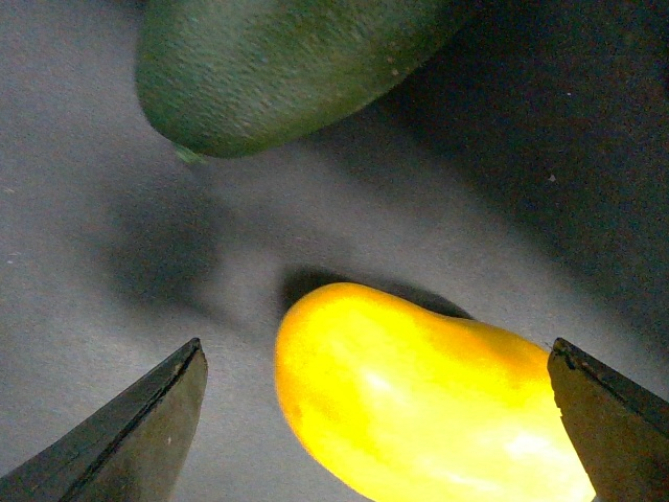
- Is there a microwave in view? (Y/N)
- N.
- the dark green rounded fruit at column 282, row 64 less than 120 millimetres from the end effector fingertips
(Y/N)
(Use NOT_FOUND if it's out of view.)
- Y.
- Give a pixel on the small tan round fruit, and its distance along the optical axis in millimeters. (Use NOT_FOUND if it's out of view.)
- NOT_FOUND
